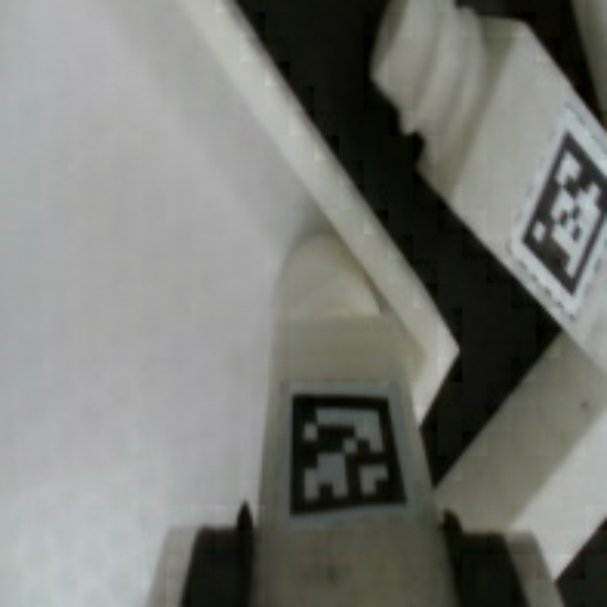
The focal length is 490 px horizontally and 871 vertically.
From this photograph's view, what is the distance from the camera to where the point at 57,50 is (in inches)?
5.81

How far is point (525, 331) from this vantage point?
0.18 meters

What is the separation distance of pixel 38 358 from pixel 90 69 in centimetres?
5.8

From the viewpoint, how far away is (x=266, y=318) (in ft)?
0.56

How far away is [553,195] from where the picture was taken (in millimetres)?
138

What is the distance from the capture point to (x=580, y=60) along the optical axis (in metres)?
0.16

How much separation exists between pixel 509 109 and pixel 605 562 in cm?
13.3

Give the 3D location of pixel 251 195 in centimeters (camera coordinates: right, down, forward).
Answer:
(-1.7, -2.0, 16.1)

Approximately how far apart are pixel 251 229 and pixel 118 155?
43 mm

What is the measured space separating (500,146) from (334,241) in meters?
0.05

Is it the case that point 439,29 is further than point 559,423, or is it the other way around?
point 559,423

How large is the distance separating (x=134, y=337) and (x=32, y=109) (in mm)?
49

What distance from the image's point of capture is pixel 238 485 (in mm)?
180

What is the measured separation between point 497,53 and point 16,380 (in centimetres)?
16.2

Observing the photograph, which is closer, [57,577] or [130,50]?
[130,50]

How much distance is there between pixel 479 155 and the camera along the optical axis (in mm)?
134

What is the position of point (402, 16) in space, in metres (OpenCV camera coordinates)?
(0.027, -0.044, 0.134)

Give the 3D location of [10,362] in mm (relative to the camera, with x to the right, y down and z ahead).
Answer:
(-96, 11, 164)

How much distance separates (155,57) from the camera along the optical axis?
15.0 centimetres

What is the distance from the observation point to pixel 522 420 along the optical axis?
17.2 centimetres
